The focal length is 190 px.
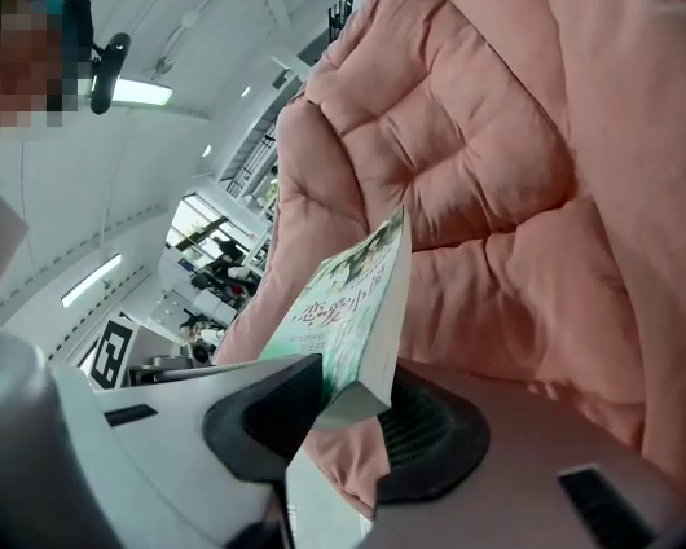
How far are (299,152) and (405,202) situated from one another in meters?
0.26

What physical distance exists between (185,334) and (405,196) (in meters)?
4.69

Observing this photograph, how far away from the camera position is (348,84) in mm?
277

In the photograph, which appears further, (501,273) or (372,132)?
(372,132)

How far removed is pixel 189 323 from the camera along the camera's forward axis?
3.47 metres

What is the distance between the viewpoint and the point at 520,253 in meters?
0.19

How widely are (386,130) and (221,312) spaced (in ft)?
16.38

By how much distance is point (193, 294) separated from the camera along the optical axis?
3.94 m

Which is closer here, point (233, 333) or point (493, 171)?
point (493, 171)

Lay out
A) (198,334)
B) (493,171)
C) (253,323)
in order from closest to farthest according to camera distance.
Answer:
(493,171)
(253,323)
(198,334)

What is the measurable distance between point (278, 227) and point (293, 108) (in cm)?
32.3

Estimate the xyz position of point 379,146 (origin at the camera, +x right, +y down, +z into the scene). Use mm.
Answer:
(68, -238, 316)

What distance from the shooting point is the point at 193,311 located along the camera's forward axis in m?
3.76

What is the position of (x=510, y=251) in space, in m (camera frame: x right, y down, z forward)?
(0.219, -0.027, 0.205)

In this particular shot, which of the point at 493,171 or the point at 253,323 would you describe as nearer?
the point at 493,171

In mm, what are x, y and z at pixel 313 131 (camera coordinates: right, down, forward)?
(-68, -321, 371)

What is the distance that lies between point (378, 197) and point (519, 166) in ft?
0.78

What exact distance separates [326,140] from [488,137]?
0.32 metres

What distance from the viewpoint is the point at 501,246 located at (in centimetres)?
21.9

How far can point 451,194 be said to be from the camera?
0.846ft

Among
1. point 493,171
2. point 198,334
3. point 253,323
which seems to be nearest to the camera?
point 493,171

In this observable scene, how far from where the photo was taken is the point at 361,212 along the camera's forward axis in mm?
389

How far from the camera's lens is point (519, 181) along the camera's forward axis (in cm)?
17.4
